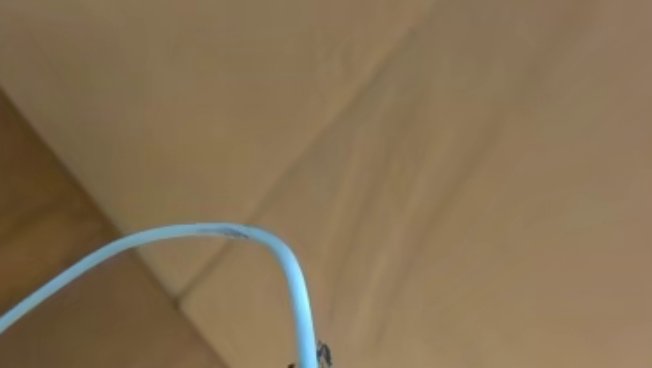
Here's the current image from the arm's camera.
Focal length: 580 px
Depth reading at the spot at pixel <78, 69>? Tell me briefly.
Depth: 393mm.

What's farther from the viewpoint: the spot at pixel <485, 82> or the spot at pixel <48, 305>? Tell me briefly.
The spot at pixel <48, 305> is the more distant one.

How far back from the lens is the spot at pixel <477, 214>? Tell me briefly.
259mm from the camera.

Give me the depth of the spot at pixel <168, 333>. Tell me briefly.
It's about 428mm away.

